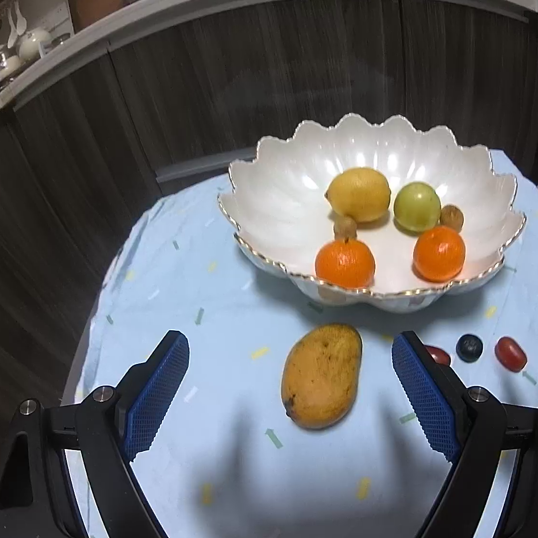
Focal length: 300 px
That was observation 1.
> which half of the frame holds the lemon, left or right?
Right.
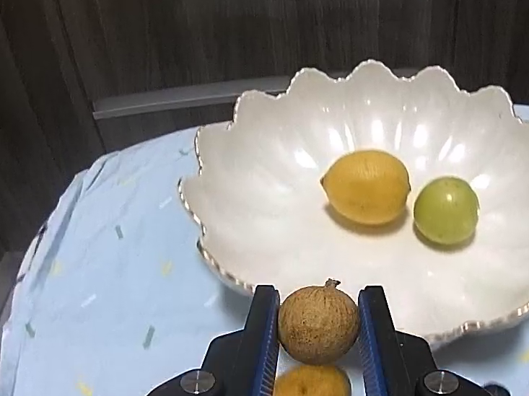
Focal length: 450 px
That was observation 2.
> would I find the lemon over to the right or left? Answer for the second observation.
Right.
